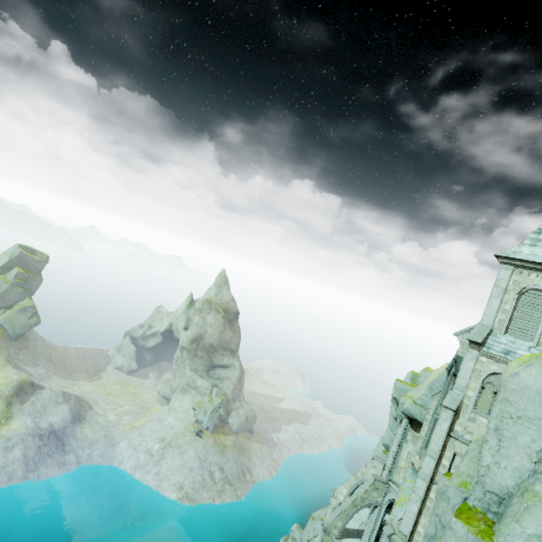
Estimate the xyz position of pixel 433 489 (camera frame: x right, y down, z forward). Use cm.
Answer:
(1107, 1512, 2562)

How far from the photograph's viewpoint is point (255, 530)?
57.5 m

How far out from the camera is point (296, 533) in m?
50.1

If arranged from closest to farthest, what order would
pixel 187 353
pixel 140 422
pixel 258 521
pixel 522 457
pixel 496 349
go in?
pixel 522 457, pixel 496 349, pixel 258 521, pixel 140 422, pixel 187 353

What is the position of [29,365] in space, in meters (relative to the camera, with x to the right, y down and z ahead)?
(-45.45, 17.90, 68.03)

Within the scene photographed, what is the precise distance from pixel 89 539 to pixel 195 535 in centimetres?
1397

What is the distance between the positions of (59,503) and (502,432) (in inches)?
2257

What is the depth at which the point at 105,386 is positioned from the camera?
7732 centimetres

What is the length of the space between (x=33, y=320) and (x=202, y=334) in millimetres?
32549

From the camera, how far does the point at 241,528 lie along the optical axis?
5640 centimetres

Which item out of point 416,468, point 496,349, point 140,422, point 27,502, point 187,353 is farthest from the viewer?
point 187,353

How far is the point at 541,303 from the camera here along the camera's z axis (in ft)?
82.1

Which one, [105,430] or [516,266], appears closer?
[516,266]

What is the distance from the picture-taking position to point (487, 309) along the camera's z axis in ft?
88.1

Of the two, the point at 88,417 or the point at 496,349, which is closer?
the point at 496,349

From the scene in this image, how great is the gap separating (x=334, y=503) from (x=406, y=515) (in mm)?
16986

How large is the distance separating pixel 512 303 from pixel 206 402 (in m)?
53.8

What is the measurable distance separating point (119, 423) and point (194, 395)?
13886mm

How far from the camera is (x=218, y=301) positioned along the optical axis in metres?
77.3

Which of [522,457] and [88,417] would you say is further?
[88,417]

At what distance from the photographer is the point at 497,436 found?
8.84m

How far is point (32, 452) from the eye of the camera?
162 feet

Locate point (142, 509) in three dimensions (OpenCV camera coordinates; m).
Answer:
(-18.59, 34.56, 51.84)
